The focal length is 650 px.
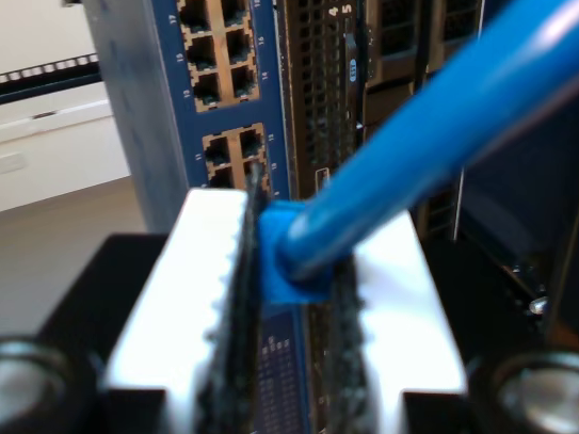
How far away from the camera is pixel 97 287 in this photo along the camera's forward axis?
8.1 centimetres

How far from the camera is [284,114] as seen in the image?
26.3cm

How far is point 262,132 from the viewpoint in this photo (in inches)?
10.41

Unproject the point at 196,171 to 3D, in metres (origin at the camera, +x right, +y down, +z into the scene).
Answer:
(-0.037, -0.018, 0.262)

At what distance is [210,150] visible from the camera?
10.33 inches

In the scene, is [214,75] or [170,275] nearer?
[170,275]

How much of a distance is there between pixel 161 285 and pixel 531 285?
45.2 centimetres

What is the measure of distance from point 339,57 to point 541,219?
0.27m

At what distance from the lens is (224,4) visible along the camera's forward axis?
0.773ft

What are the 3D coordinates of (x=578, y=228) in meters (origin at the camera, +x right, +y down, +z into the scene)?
(0.192, 0.008, 0.427)

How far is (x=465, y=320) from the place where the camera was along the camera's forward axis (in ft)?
0.25

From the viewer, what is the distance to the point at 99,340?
0.07 meters

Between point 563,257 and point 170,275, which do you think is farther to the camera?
point 563,257

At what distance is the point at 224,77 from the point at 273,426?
0.656ft

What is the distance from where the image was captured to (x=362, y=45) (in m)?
0.25

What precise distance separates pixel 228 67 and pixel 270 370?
0.16 meters

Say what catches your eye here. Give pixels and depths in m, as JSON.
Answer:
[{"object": "blue switch", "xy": [214, 54], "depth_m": 0.244}]

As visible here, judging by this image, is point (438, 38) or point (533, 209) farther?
point (533, 209)
